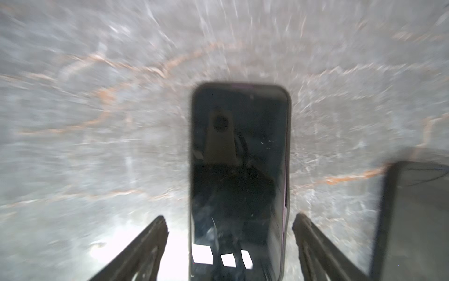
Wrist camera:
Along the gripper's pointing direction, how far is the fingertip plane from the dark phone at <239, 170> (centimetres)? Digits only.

3.6

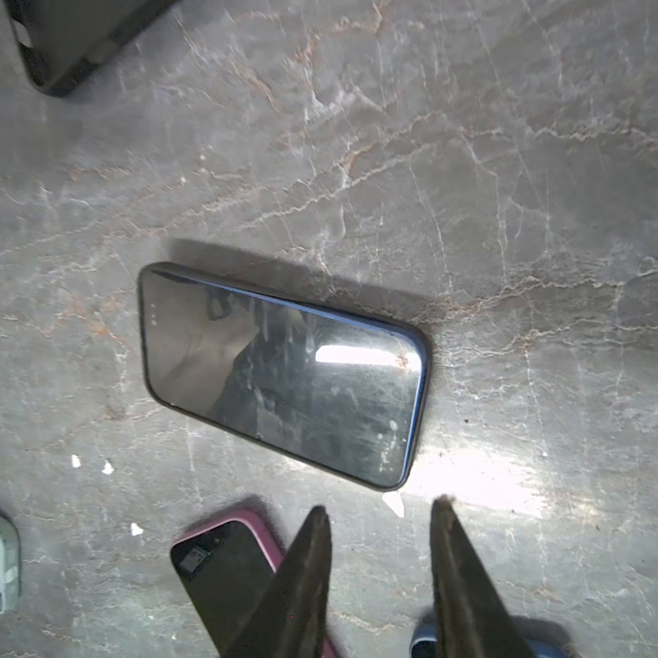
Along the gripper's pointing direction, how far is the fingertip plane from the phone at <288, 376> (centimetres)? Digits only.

8.2

